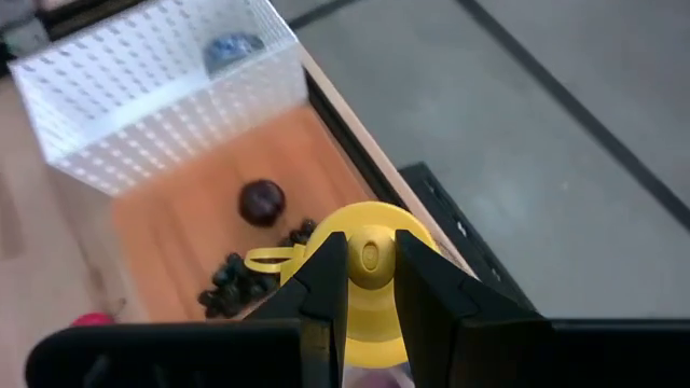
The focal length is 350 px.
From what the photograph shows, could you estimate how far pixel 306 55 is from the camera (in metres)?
0.527

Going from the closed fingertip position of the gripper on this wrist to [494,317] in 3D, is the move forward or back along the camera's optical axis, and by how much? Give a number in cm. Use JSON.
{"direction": "back", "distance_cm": 5.0}

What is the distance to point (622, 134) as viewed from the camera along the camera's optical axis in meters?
1.436

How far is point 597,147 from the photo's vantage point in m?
1.417

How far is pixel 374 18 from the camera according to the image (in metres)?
1.673

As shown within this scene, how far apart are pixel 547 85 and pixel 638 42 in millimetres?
523

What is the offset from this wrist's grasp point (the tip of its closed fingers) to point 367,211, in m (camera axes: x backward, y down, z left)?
(-0.011, -0.012, 0.002)

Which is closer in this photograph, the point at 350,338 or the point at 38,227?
the point at 350,338

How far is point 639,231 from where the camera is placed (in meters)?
1.294

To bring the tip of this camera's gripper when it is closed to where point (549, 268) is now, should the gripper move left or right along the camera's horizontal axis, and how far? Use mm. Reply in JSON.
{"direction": "right", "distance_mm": 728}

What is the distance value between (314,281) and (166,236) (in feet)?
1.393

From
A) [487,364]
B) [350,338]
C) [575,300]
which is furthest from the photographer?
[575,300]

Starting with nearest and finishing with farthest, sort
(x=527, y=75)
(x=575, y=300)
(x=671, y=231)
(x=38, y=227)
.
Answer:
(x=38, y=227) < (x=575, y=300) < (x=671, y=231) < (x=527, y=75)

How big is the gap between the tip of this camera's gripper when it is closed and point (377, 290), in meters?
0.012

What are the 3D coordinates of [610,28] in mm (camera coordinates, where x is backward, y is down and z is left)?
(-1629, -768, -1259)

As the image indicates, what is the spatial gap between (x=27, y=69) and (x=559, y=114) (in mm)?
1678

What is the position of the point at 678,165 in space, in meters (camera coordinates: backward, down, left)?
(-1.384, -0.106, -1.339)

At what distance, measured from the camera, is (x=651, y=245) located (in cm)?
127.5

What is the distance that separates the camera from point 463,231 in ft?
2.754

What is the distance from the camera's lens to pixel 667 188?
1352 mm

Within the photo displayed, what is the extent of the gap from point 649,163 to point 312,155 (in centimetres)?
157.0

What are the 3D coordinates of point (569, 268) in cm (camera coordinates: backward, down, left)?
(-124.6, 27.6, -81.3)

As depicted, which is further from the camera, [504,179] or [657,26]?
[657,26]

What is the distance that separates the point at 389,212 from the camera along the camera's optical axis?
0.119 m

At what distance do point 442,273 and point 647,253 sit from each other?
63.90 inches

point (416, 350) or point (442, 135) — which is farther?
point (442, 135)

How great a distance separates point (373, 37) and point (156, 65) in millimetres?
1343
